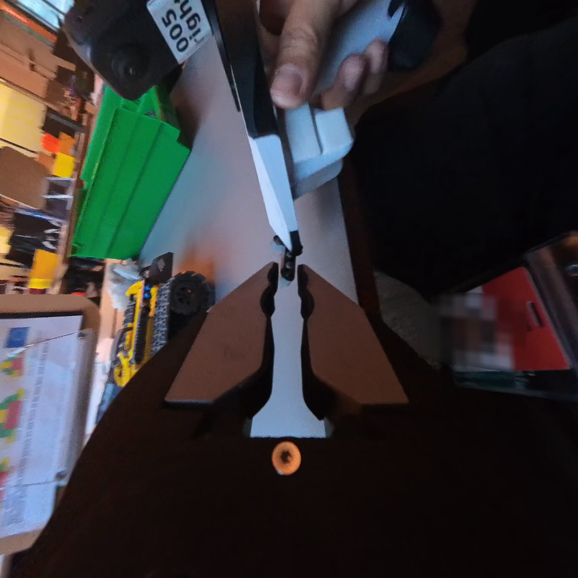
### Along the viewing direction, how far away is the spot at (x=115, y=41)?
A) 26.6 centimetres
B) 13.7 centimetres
B)

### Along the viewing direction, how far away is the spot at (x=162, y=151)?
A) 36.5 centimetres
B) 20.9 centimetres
A)

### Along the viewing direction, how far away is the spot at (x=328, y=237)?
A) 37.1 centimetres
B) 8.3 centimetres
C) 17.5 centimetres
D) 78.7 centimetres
C)

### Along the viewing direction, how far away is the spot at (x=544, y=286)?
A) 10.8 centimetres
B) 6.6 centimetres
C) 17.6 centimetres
A)

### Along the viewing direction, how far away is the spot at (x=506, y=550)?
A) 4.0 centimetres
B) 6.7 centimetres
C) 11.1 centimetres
A)

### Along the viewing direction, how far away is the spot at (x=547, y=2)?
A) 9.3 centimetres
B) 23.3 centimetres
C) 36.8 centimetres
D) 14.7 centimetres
C)

